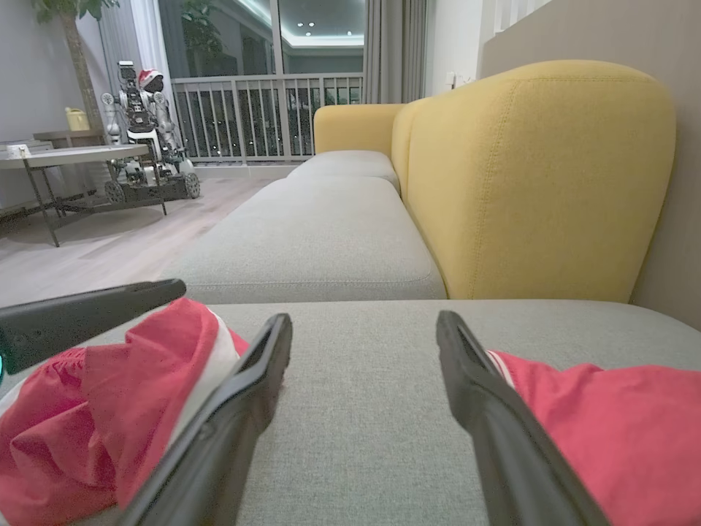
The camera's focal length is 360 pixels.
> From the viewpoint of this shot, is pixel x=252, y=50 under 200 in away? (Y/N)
Y
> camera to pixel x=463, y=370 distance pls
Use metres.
roughly 0.087 m
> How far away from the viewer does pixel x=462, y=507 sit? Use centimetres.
roughly 21.9 cm
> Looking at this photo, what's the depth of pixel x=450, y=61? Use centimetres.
roughly 205.0 cm
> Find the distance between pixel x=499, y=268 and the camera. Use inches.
roughly 22.9 in
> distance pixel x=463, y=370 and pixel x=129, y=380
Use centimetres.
roughly 20.7 cm
